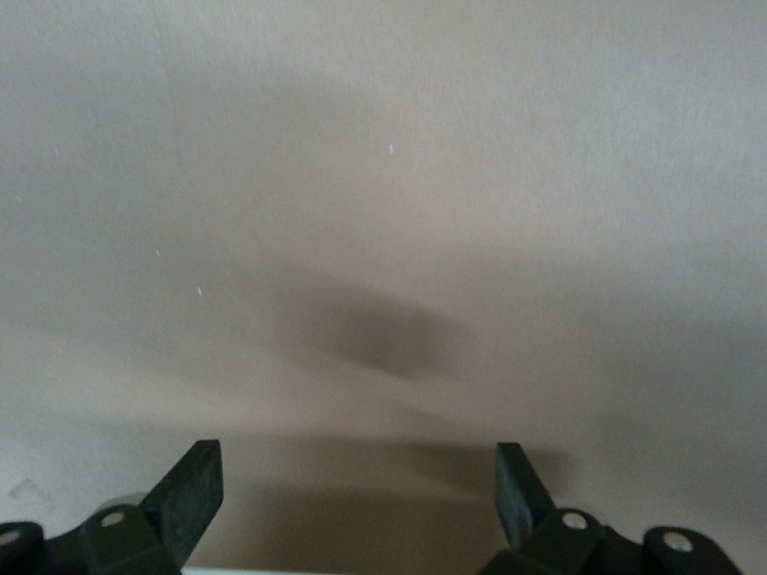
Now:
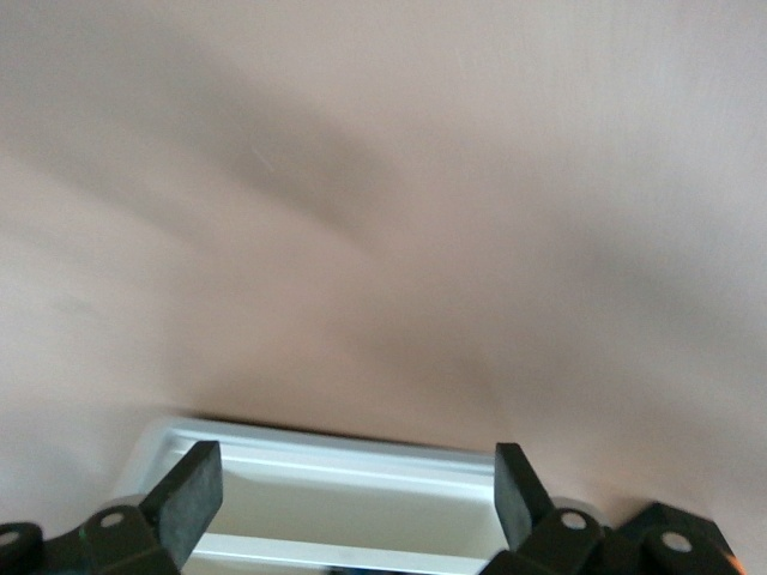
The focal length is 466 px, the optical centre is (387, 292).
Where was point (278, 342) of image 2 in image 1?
[263, 511]
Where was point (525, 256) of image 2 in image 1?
[534, 366]
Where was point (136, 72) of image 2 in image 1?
[72, 234]
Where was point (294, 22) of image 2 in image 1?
[217, 156]
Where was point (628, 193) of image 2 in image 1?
[639, 269]
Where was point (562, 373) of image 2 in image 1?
[628, 512]
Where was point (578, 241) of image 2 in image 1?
[594, 337]
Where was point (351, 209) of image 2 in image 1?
[315, 341]
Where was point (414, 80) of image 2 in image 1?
[352, 190]
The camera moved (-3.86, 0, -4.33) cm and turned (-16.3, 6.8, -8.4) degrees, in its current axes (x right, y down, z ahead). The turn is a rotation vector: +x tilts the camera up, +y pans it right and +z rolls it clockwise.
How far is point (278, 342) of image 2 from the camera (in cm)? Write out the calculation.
Match in image 1: (263, 511)
Lens distortion: small
With the camera's turn undone = (263, 511) rotated by (16.3, -6.8, 8.4) degrees = (194, 348)
Parallax in x = 194 - 278 = -84 px
Pixels from centre = 194 - 387 = -193 px
Depth = (focal length * move right - pixels from centre * move ahead) / parallax = (466 * (-3.86) - (-193) * (-4.33)) / (-84) = (-1798.76 - 835.69) / (-84) = -2634.45 / (-84) = 31.4 cm
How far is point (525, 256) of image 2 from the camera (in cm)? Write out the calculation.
Match in image 1: (534, 366)
Lens distortion: small
With the camera's turn undone = (534, 366) rotated by (16.3, -6.8, 8.4) degrees = (472, 249)
Parallax in x = 472 - 525 = -53 px
Pixels from centre = 472 - 387 = 85 px
Depth = (focal length * move right - pixels from centre * move ahead) / parallax = (466 * (-3.86) - 85 * (-4.33)) / (-53) = (-1798.76 - (-368.05)) / (-53) = -1430.71 / (-53) = 27.0 cm
